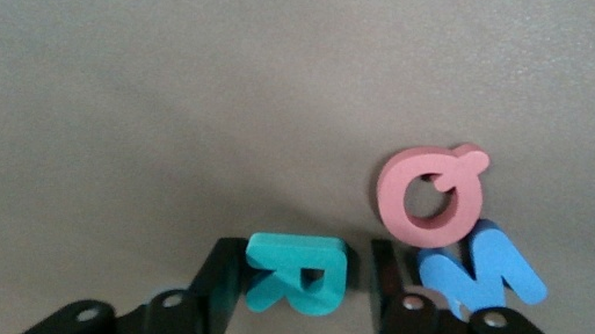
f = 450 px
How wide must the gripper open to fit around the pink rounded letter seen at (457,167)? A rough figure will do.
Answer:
0.03 m
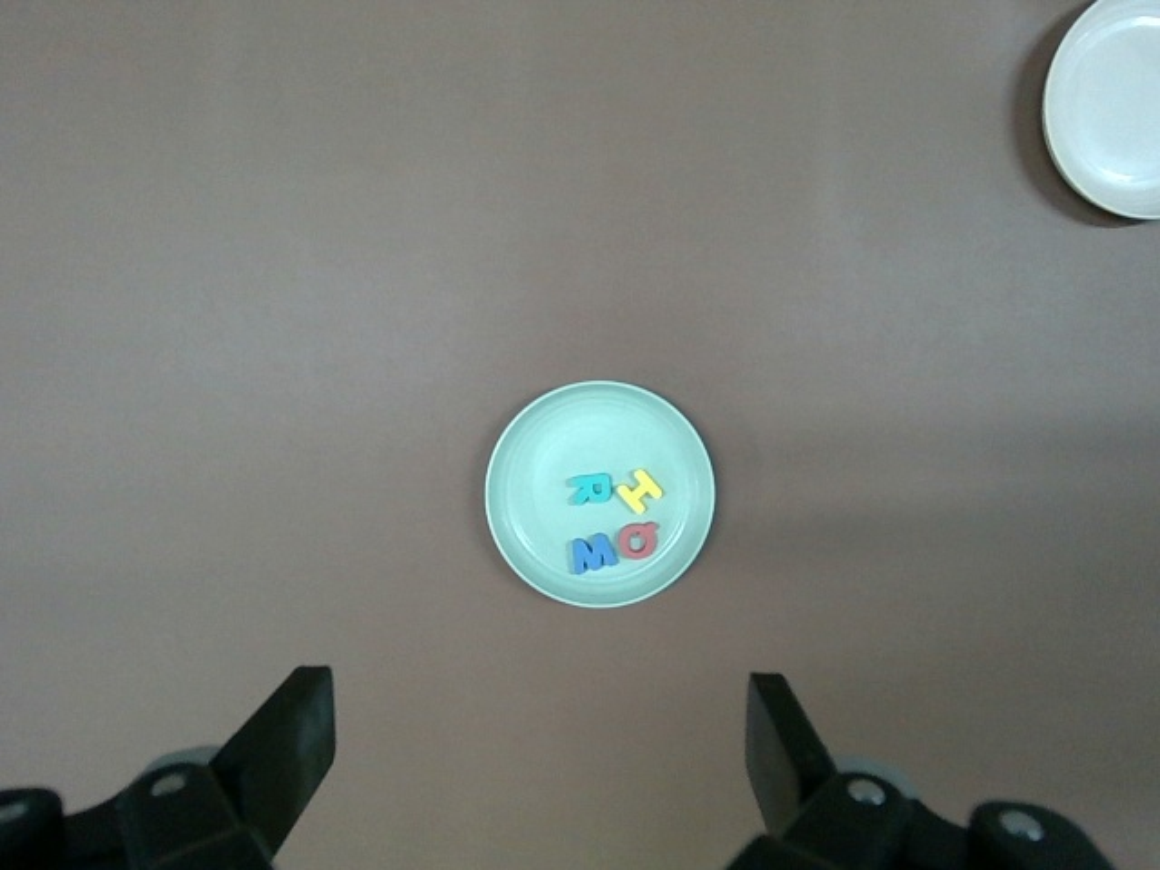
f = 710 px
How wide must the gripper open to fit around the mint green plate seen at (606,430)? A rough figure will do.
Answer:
0.20 m
